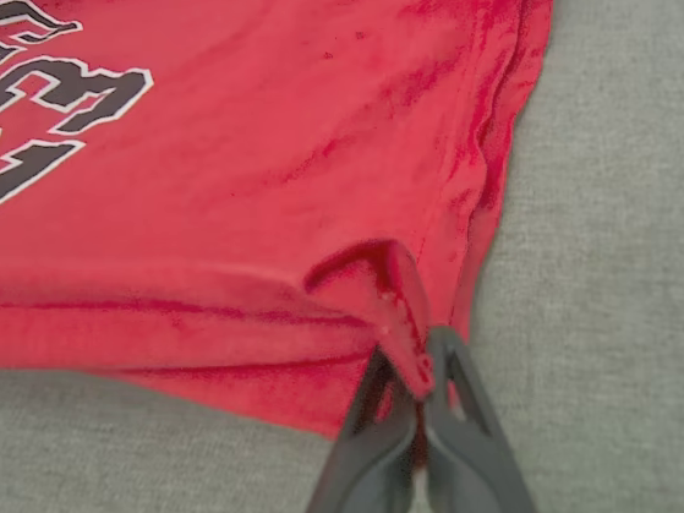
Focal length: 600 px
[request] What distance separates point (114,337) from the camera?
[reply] Approx. 163 millimeters.
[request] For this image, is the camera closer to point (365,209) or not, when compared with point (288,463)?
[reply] No.
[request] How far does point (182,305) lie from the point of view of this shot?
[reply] Approx. 157 millimeters.
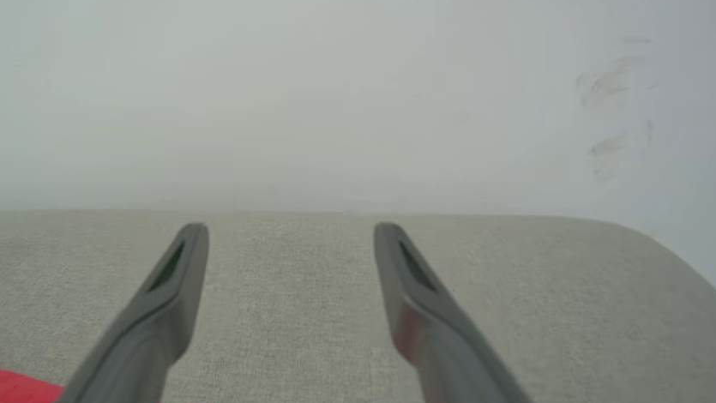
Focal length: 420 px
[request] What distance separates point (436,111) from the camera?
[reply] Approx. 616 millimeters.
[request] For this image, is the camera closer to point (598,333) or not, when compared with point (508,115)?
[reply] Yes.
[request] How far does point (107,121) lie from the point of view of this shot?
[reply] Approx. 608 millimeters.
